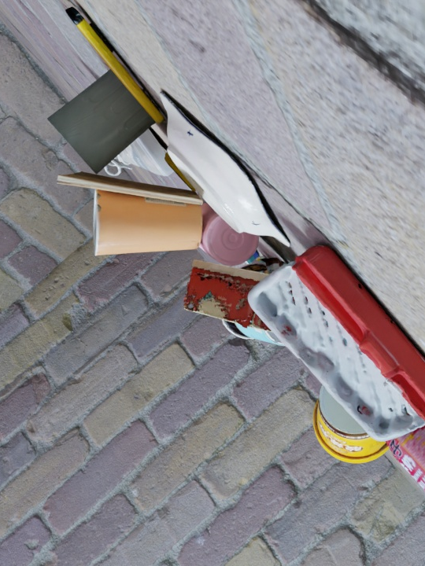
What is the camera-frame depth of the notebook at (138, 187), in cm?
84.7
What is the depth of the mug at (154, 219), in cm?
85.8
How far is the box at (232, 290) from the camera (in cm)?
83.4
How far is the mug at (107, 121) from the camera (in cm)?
87.5
